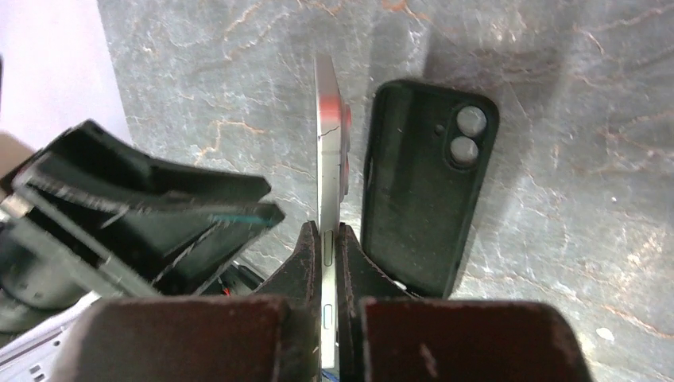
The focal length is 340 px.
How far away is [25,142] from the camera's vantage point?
1.694 ft

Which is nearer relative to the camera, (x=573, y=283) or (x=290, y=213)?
(x=573, y=283)

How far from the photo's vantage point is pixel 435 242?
23.3 cm

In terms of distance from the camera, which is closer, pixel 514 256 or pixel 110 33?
pixel 514 256

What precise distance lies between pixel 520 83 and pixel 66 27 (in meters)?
0.608

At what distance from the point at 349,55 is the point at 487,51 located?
0.297ft

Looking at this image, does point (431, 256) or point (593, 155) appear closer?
point (593, 155)

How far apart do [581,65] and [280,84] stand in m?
0.208

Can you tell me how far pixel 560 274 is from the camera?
0.622 feet

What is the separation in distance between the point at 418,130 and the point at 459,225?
0.066m

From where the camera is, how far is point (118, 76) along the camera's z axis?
0.506 meters

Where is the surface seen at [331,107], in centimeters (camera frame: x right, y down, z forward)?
(-0.1, -2.5, 10.2)

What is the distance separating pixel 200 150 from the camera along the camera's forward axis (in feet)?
1.370

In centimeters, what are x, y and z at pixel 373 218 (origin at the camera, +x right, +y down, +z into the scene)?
(2.9, 2.0, 26.3)

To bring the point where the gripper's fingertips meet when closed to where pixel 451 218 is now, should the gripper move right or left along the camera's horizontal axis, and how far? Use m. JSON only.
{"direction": "right", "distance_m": 0.076}

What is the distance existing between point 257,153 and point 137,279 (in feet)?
0.613

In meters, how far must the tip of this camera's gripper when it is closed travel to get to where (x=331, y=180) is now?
0.044

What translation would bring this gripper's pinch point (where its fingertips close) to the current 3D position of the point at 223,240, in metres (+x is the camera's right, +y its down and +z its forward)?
(-0.063, 0.011, 0.049)

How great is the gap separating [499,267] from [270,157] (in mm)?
217

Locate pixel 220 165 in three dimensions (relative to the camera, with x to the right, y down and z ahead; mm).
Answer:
(-134, -30, 398)

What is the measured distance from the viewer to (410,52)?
20.2cm

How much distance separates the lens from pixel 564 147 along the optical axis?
16.8cm

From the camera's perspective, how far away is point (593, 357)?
0.193 meters

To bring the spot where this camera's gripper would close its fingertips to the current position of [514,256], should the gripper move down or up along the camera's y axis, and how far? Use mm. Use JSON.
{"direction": "down", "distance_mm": 21}

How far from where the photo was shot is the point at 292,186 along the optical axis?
1.053 ft

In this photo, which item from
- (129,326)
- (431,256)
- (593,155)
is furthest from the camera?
(431,256)

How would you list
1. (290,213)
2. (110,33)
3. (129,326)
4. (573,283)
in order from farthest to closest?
(110,33), (290,213), (573,283), (129,326)
